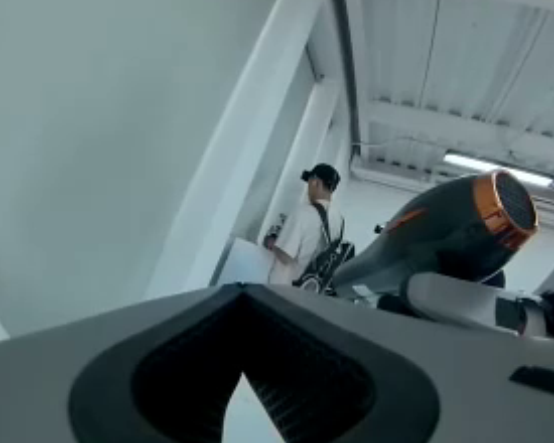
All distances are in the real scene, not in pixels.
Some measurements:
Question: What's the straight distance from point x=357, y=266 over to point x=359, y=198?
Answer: 4.28 m.

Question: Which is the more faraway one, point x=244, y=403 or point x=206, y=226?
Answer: Point x=244, y=403.

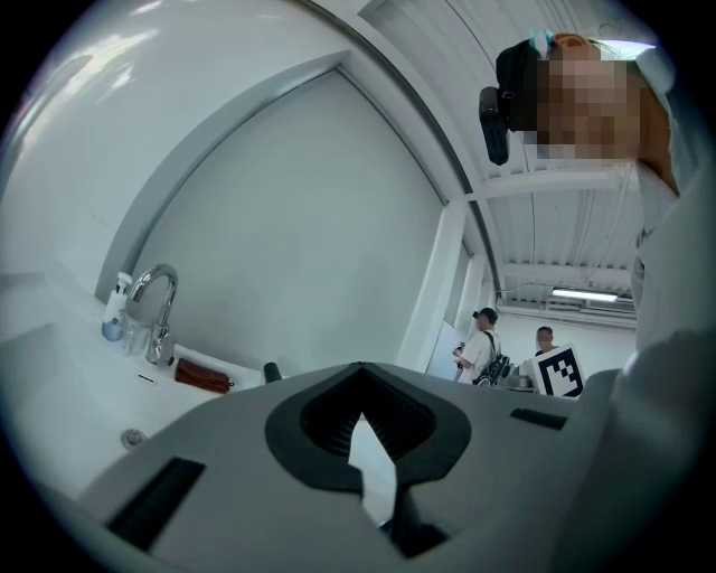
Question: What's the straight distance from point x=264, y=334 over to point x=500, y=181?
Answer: 2.39 m.

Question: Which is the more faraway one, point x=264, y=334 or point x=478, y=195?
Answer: Point x=478, y=195.

